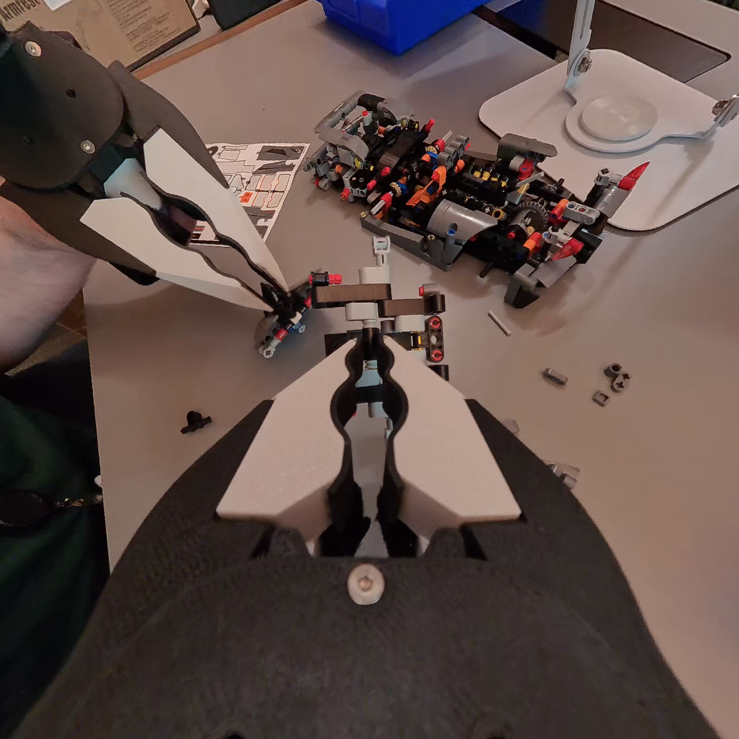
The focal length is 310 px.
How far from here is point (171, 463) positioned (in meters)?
0.240

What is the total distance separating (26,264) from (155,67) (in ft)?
1.628

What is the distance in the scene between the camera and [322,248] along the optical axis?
11.81 inches

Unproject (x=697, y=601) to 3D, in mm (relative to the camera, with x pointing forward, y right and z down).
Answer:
(162, 171, 121)

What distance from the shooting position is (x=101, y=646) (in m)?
0.046

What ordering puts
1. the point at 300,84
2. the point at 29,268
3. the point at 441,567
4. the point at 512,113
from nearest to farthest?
the point at 441,567 → the point at 29,268 → the point at 512,113 → the point at 300,84

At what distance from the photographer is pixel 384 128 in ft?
1.022

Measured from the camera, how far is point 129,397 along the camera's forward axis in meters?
0.269

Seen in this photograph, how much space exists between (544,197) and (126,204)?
0.292 metres

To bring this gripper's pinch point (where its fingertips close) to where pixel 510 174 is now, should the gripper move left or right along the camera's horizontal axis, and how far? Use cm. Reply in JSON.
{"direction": "right", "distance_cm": 11.7}

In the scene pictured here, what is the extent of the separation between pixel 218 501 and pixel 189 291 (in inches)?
11.85

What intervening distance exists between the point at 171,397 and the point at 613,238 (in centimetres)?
38.9

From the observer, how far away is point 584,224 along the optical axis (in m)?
0.237

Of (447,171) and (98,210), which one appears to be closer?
(98,210)

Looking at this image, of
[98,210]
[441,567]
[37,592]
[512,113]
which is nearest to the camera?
[441,567]

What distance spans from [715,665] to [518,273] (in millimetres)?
232

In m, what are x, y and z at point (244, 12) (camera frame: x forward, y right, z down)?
(0.495, -0.200, -0.571)

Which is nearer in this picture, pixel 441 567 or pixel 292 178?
pixel 441 567

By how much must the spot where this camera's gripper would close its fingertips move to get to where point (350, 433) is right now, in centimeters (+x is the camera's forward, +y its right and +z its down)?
(7.4, -1.4, 6.2)

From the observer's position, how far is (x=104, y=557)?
240 millimetres

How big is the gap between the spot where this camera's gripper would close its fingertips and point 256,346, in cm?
12.0

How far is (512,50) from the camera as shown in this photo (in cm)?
37.1

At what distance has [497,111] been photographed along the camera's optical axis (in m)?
0.328

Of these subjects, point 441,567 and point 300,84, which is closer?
point 441,567

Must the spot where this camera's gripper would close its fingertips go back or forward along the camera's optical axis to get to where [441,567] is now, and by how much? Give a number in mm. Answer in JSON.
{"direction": "back", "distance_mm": 101}

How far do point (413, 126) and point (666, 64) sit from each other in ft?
0.930

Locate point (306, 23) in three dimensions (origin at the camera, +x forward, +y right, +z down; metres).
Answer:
(0.481, -0.097, -0.536)
